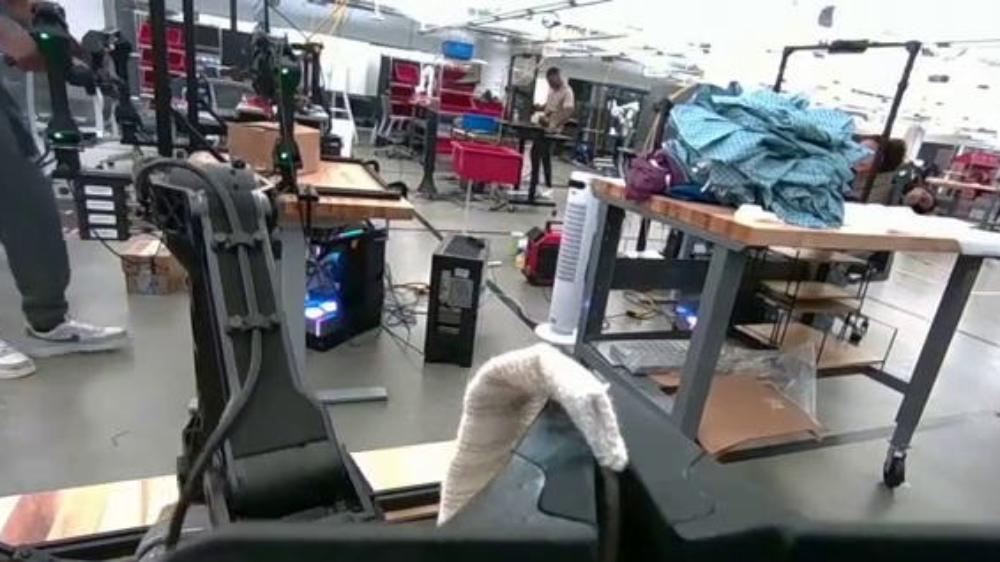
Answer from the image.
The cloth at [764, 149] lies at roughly 161.6 cm from the camera.
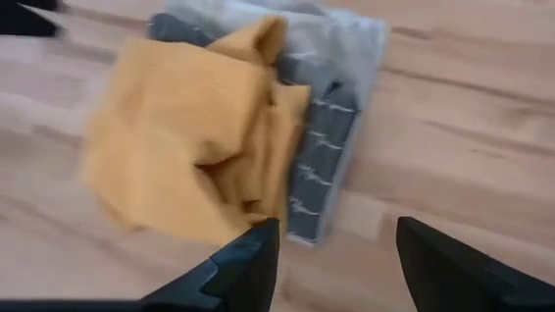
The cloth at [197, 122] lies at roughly 24.3 cm from the camera.
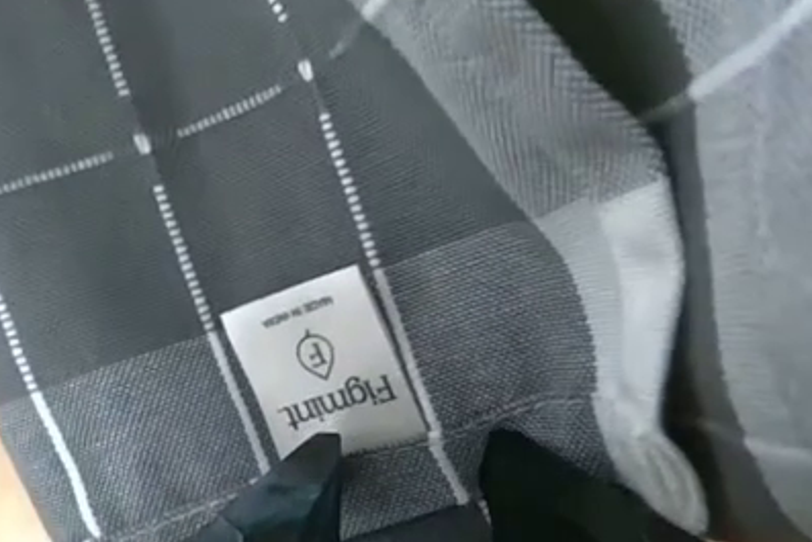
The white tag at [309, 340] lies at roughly 10.7 cm from the camera.
